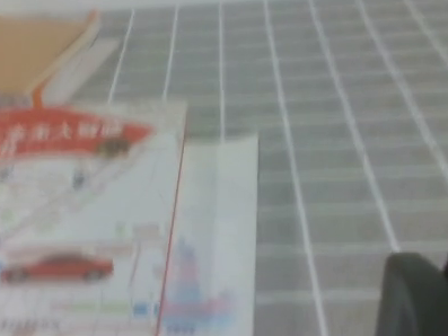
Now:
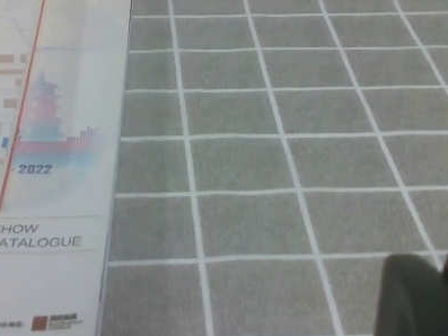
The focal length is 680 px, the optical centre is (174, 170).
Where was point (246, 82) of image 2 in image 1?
[371, 238]
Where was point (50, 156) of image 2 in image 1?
[193, 317]
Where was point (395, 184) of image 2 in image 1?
out of view
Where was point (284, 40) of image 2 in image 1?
[405, 196]
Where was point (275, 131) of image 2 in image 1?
hidden
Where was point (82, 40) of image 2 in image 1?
[216, 205]
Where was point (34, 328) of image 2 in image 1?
out of view
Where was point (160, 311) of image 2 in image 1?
out of view
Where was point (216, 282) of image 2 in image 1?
out of view
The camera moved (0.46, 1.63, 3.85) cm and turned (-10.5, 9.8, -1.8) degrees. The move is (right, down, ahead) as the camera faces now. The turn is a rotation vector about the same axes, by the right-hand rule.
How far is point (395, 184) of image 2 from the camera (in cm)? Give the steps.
Match in image 1: out of view, so can't triangulate
Estimated depth ~ 31.1 cm
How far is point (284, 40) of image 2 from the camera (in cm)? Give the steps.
Match in image 1: (405, 196)
Lens distortion: small
Corrected for the turn = (405, 196) rotated by (10.5, -9.8, 1.8) degrees = (283, 77)
Shift in y = 77 - 40 = 37 px
Pixels from centre = 77 - 170 = -93 px
Depth = (focal length * move down - pixels from centre * move ahead) / shift = (680 * 1.63 - (-93) * 3.85) / 37 = (1108.4 - (-358.05)) / 37 = 1466.45 / 37 = 39.6 cm
